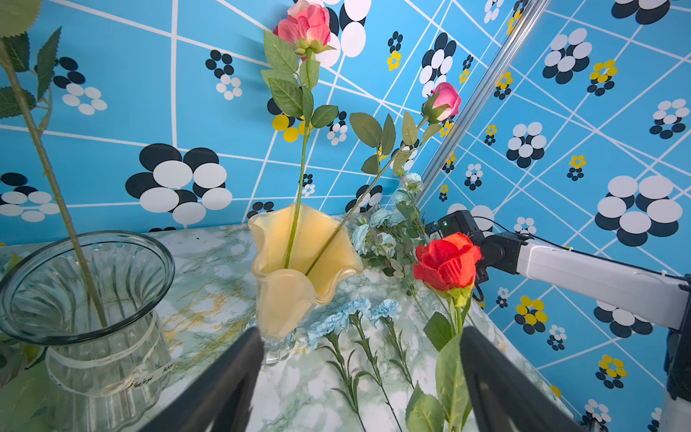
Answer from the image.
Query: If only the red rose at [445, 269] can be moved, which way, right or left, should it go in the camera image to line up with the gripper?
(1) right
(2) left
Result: 2
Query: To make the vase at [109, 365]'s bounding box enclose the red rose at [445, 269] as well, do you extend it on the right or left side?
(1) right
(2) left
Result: 1
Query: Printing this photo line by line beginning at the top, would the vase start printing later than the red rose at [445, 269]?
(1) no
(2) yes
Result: 2
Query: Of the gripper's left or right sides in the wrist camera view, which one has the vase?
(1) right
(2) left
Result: 2
